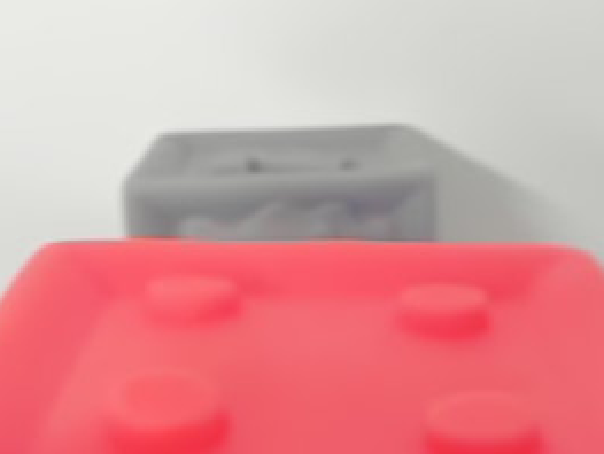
Input: is the spot at pixel (426, 10) nearer to camera compared to the spot at pixel (249, 271)
A: No
B: Yes
Output: A
Input: Which is the far one, the spot at pixel (409, 90) or the spot at pixel (180, 170)?
A: the spot at pixel (409, 90)
B: the spot at pixel (180, 170)
Output: A
Input: Tell me how far into the scene the spot at pixel (488, 19) sits, measured from the camera.
A: 24.4 centimetres
B: 38.9 centimetres
Output: A
